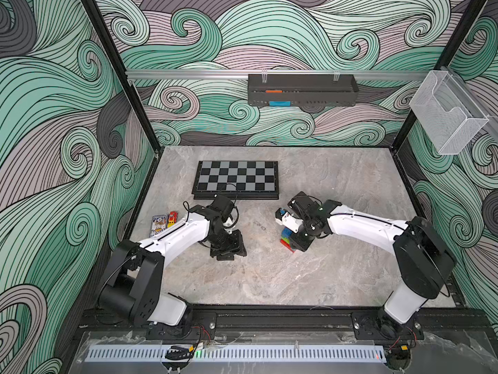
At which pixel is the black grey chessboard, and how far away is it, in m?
(246, 180), 1.061 m
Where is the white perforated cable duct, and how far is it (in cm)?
(233, 353), 71.0 cm
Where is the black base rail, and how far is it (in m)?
(454, 319), 0.777 m
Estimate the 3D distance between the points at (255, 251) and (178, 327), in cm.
33.9
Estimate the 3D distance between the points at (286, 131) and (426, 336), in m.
0.901
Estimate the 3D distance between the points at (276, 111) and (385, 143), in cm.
58.9
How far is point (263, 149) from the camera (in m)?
1.230
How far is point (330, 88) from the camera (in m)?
0.956
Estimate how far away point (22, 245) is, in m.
0.582
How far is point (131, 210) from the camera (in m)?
1.061
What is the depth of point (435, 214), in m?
0.994
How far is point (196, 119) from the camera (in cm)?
115.9
